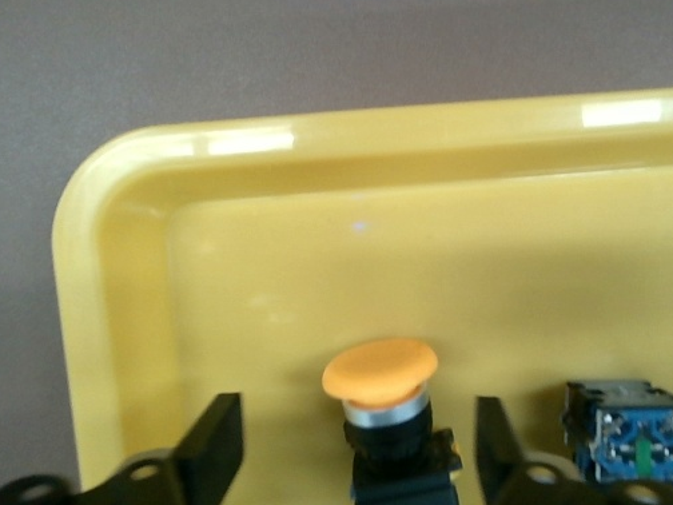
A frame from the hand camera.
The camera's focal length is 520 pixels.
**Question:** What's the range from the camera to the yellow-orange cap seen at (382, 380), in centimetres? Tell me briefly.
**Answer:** From the viewpoint of this photo, the yellow-orange cap seen at (382, 380) is 16.3 cm away.

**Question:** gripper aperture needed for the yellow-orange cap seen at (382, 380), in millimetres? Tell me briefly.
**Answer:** The width across the yellow-orange cap seen at (382, 380) works out to 37 mm.

